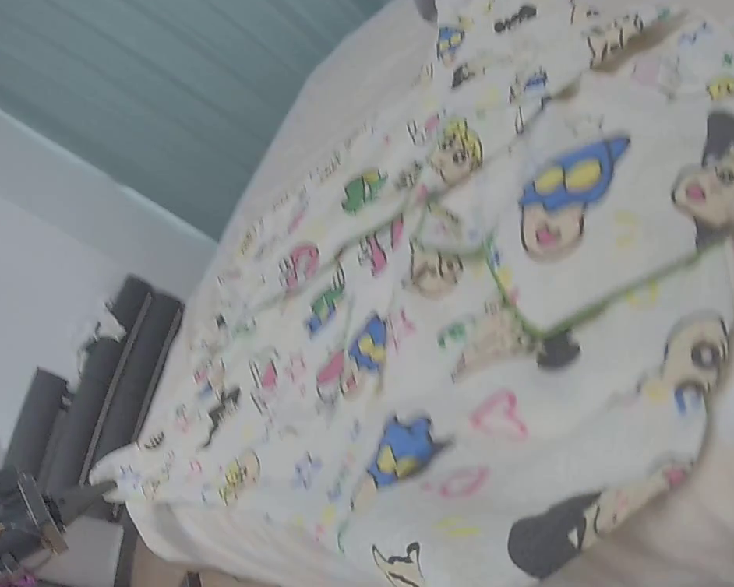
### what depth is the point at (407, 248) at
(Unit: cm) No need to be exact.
25

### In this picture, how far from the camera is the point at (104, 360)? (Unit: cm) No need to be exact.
178

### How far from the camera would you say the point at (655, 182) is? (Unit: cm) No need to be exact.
13

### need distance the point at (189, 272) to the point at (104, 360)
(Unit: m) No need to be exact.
0.71

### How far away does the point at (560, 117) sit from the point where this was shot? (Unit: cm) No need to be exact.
22

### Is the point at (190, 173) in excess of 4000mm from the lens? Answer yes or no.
No.

